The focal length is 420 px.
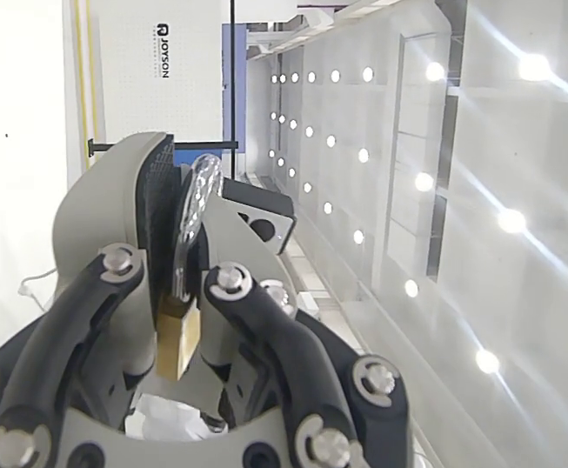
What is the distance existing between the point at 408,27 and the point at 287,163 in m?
3.611

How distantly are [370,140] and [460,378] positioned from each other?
3.428m

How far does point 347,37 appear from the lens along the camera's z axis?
7.020m

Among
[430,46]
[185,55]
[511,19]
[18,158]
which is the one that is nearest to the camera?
[18,158]

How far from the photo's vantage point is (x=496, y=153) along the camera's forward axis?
187.83 inches

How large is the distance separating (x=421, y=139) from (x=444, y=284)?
1867 mm

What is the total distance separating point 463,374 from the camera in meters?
5.482

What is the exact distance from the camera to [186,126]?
3176 mm

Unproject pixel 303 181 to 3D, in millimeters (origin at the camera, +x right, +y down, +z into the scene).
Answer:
(388, -1077, 8747)

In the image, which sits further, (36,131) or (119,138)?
(119,138)

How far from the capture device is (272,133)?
8389 mm

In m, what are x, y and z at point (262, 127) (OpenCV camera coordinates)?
(-0.403, -2.125, 8.303)

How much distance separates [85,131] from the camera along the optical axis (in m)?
2.997

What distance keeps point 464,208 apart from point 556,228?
1.049 m

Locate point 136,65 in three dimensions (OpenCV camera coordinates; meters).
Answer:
(-1.102, -1.282, 2.918)

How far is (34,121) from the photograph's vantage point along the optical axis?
1.669 feet

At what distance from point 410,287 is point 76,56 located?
517.7 cm

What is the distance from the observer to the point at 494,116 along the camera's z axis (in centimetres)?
470.8

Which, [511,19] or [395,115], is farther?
[395,115]

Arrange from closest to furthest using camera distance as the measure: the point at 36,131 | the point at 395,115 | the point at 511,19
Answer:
the point at 36,131
the point at 511,19
the point at 395,115

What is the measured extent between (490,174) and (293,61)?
14.536 feet

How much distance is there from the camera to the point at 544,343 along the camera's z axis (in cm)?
452.1
